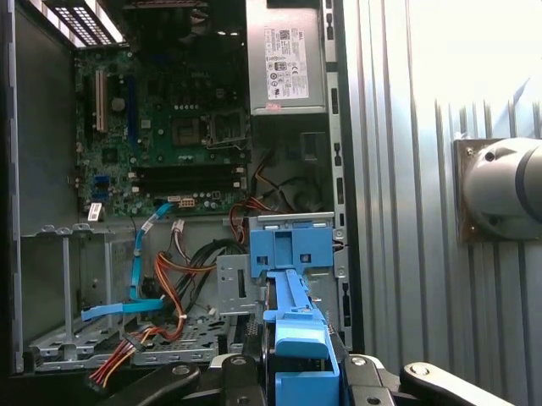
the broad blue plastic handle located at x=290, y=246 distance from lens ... 333 mm
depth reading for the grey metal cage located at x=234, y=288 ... 335 mm
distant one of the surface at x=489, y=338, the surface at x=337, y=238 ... The surface at x=489, y=338
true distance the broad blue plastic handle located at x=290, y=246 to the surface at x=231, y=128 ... 219 mm
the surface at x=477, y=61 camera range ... 528 mm
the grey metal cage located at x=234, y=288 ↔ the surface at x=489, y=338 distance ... 430 mm
